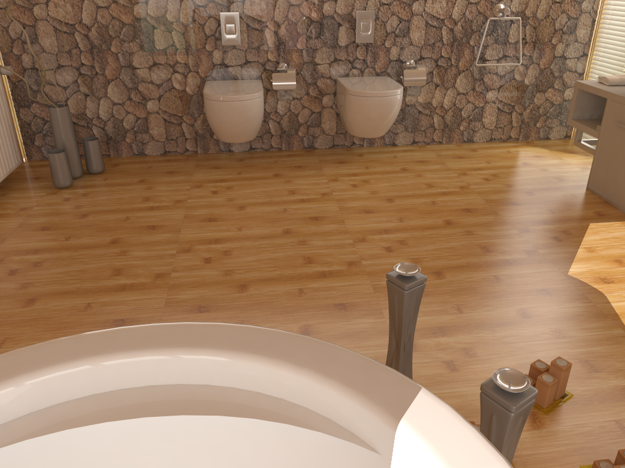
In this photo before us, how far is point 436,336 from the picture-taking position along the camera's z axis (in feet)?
6.34

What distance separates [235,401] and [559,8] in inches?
152

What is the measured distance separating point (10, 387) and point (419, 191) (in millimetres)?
2721

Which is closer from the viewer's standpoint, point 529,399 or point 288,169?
point 529,399

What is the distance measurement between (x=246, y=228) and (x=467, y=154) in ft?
6.11

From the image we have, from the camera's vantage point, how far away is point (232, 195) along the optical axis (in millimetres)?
3131

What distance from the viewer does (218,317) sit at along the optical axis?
80.3 inches

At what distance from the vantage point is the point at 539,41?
3769 millimetres

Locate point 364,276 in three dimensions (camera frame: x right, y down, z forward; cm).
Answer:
(22, 18, 230)

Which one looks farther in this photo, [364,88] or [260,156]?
[260,156]

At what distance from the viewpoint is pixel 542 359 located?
181 cm

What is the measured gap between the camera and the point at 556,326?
1979 millimetres

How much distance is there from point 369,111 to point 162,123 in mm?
1421

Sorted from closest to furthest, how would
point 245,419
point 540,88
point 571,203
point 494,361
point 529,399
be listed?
point 245,419 < point 529,399 < point 494,361 < point 571,203 < point 540,88

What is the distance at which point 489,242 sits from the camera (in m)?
2.59

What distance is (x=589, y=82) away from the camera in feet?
10.5

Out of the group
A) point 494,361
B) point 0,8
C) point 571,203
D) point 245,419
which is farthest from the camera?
point 0,8

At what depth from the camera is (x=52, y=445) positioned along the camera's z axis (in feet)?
2.49

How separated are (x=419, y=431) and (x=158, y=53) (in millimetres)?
3379

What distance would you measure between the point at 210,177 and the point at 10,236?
119cm

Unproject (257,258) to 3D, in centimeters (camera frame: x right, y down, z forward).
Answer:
(-25, 11, 246)

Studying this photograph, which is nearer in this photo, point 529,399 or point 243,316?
point 529,399

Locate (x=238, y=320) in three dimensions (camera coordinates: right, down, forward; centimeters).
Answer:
(-27, 32, 202)
